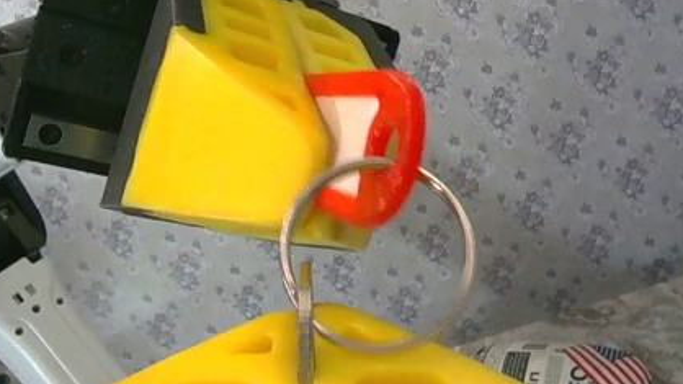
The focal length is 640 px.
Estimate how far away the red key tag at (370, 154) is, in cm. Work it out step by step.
Real size ≈ 2.3 cm
Opposite edges: (363, 73), (377, 226)
Apparent size = sqrt((377 - 363)^2 + (226 - 73)^2) = 154 px
Distance from the camera = focal length * real size / apparent size = 640 * 2.3 / 154 = 9.6 cm
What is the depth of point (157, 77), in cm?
11.4
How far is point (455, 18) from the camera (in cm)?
68.1
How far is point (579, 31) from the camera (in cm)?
67.9
